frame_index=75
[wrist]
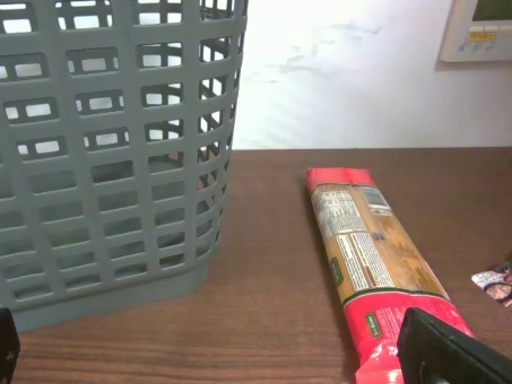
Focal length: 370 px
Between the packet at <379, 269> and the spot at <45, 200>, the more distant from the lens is the packet at <379, 269>.
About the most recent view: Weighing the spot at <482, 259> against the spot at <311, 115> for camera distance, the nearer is the spot at <482, 259>.
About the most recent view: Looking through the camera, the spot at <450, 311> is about 300 mm away.
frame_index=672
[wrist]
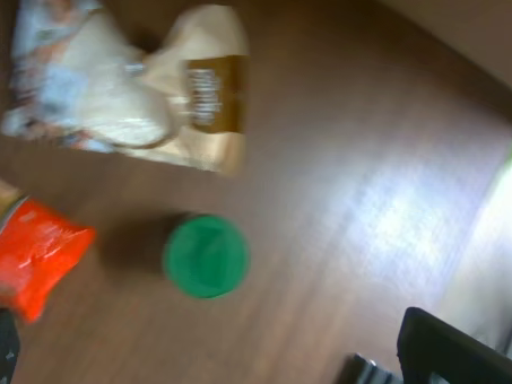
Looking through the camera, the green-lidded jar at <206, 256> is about 285 mm away.
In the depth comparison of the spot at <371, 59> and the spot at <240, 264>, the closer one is the spot at <240, 264>.
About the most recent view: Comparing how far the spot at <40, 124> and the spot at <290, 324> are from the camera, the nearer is the spot at <40, 124>.
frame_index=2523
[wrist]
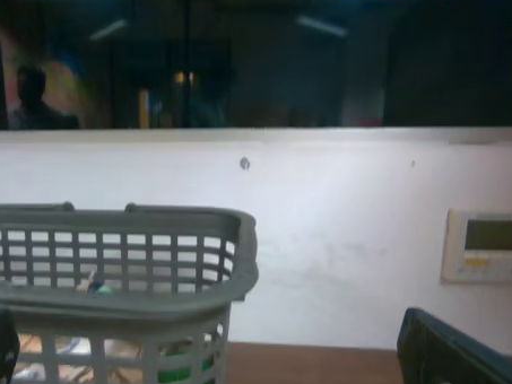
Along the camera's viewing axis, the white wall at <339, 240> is 655 mm out.
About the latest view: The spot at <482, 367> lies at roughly 70 mm from the camera.
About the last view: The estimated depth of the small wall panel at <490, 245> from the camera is 654 mm.
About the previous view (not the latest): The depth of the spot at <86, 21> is 305 mm.
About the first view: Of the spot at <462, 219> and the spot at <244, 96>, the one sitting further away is the spot at <244, 96>.
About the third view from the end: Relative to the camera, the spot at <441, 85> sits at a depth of 607 mm.
